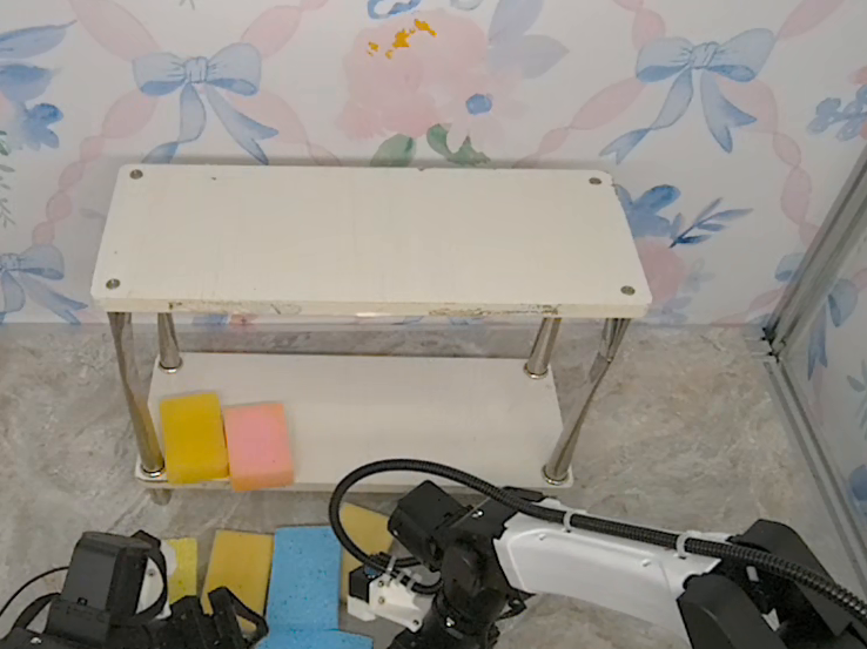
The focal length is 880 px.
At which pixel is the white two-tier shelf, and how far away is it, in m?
(457, 304), 0.774 m
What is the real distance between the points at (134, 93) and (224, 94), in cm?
10.2
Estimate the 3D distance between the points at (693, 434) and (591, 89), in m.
0.449
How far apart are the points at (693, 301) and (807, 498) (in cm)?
32.2
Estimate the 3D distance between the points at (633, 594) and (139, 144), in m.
0.764
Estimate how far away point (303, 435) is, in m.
1.039
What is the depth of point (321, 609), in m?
0.923
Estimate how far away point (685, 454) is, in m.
1.106
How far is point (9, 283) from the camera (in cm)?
121.1
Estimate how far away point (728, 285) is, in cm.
121.5
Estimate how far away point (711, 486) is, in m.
1.074
